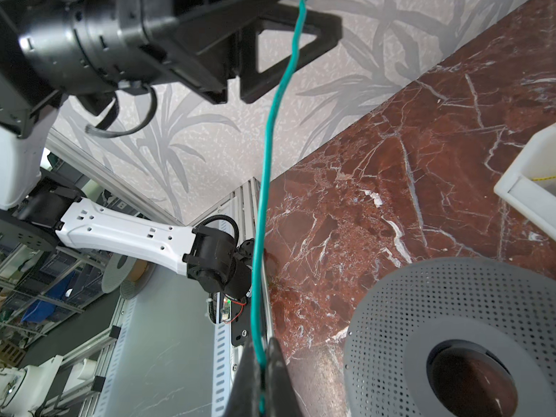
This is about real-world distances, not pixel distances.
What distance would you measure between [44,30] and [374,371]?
36.1cm

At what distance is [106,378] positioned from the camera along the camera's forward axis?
22.55 inches

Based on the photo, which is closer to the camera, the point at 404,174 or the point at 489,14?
the point at 404,174

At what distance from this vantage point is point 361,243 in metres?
0.397

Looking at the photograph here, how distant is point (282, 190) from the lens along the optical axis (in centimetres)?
59.4

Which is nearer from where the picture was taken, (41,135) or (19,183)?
(41,135)

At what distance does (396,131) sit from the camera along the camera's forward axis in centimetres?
48.9

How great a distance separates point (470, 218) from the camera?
0.331m

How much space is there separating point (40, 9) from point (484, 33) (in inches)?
26.81

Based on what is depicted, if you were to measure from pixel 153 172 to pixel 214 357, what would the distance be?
1.547 ft

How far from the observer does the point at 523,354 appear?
0.642ft

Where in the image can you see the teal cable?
(267,160)

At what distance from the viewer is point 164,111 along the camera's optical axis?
0.558 meters

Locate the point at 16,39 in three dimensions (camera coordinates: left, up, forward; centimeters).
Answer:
(17.7, 10.7, 15.0)

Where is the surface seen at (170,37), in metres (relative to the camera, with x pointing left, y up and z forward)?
(0.051, 0.076, 0.111)

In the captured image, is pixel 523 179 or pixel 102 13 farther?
pixel 523 179

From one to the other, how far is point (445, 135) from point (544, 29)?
8.72 inches

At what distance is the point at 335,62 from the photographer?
55.4 centimetres
